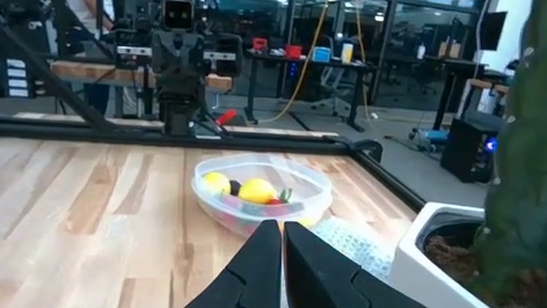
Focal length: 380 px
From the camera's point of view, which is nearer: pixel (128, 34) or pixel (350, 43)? Pixel (128, 34).
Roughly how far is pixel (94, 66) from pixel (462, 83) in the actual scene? 4.19 metres.
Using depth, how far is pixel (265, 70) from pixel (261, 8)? 0.71 metres.
